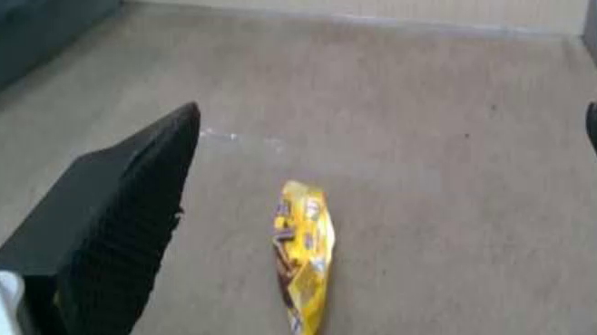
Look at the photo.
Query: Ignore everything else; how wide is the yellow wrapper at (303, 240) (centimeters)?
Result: About 6.6cm.
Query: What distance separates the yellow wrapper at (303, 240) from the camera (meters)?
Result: It's roughly 0.560m from the lens.
